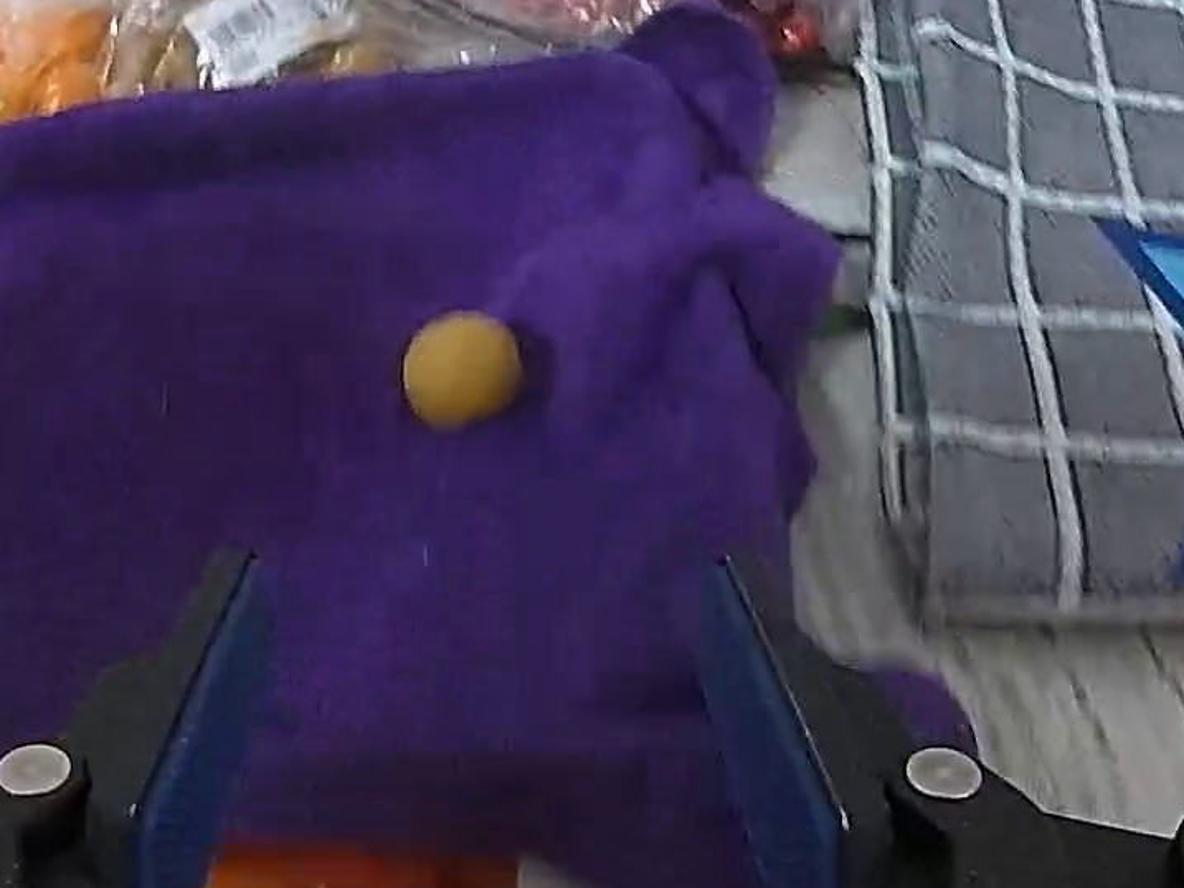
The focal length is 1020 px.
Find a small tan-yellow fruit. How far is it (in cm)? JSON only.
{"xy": [466, 365], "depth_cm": 23.4}
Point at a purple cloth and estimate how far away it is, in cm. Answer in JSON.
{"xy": [118, 335], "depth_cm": 28.3}
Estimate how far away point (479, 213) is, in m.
0.294
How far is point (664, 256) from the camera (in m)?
0.232
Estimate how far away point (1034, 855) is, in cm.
6.3
